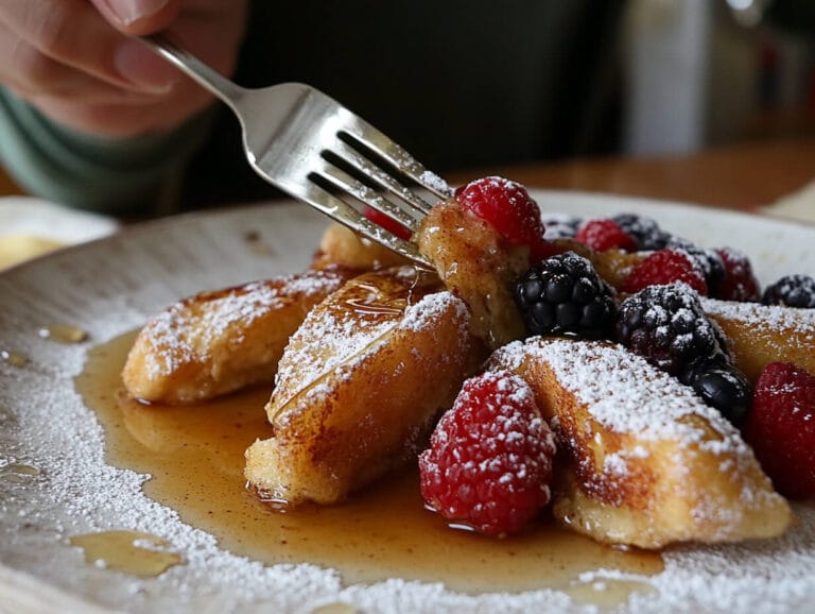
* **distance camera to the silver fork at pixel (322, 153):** 31.5 cm
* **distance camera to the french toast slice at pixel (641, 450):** 24.3 cm
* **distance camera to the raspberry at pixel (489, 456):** 25.0 cm
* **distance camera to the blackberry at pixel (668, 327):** 26.8 cm
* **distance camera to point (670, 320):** 26.9 cm
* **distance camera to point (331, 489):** 26.4 cm
